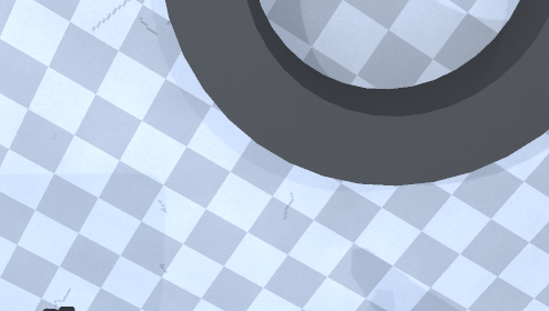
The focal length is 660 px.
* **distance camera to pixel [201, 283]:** 22.5cm
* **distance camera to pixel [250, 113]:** 17.4cm
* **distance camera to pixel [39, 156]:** 20.9cm
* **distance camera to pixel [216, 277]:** 22.3cm
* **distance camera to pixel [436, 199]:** 20.8cm
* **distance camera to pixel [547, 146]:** 19.9cm
